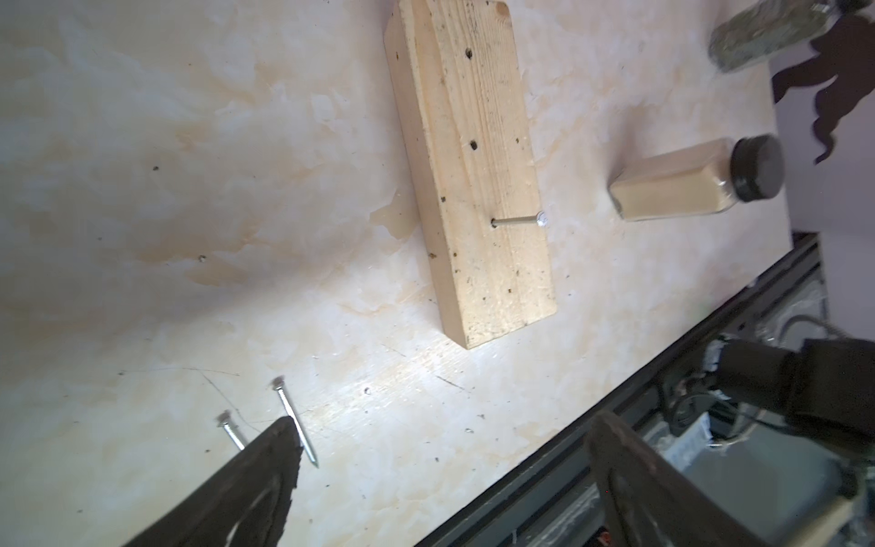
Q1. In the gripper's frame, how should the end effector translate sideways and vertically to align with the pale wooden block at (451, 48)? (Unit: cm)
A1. right: 0.6 centimetres; up: 11.2 centimetres

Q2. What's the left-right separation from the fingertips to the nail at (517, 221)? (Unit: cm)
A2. right: 4.5 centimetres

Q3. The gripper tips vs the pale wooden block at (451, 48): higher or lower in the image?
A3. lower

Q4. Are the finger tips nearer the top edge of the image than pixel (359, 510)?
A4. yes

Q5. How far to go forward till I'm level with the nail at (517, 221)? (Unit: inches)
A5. about 4.2 inches

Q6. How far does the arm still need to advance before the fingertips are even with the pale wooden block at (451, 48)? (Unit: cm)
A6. about 15.8 centimetres

